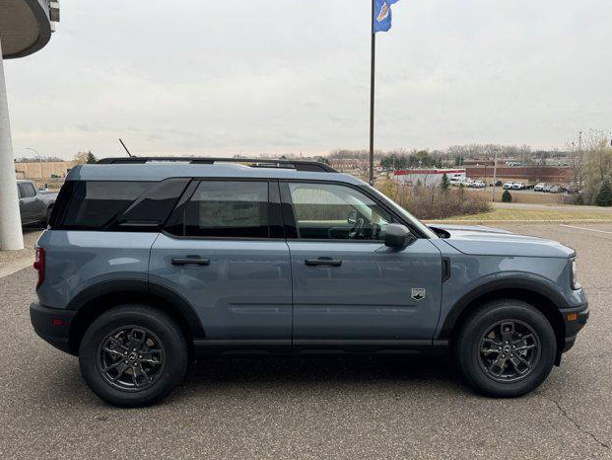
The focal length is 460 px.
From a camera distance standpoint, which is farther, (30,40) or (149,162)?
(30,40)

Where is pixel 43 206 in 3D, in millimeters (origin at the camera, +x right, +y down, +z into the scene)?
(-7651, -676, 13317)

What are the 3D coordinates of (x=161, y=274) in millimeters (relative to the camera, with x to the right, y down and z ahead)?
(-1039, 322, 3269)

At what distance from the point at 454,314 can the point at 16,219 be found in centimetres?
1035

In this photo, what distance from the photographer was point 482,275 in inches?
134

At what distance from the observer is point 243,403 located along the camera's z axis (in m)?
3.42

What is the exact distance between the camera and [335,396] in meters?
3.54

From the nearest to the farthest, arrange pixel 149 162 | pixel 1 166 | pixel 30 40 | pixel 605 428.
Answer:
pixel 605 428 → pixel 149 162 → pixel 1 166 → pixel 30 40

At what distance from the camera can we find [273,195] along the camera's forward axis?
349 cm

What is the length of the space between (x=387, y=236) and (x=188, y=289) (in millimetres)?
1489

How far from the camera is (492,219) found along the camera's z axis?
701 inches

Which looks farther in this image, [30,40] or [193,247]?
[30,40]

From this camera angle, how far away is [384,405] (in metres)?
3.40

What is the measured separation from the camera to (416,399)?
11.4 ft

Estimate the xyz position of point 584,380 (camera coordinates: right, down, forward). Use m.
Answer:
(2.34, 1.26, 3.81)

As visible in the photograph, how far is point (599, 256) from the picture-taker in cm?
974

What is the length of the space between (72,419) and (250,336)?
1360 millimetres

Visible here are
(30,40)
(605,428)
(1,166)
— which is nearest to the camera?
(605,428)

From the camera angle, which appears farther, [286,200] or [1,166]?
[1,166]

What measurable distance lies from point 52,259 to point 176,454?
5.32 ft

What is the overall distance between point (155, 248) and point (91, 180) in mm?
720

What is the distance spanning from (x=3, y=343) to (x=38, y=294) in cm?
189

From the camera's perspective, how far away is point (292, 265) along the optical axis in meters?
3.32
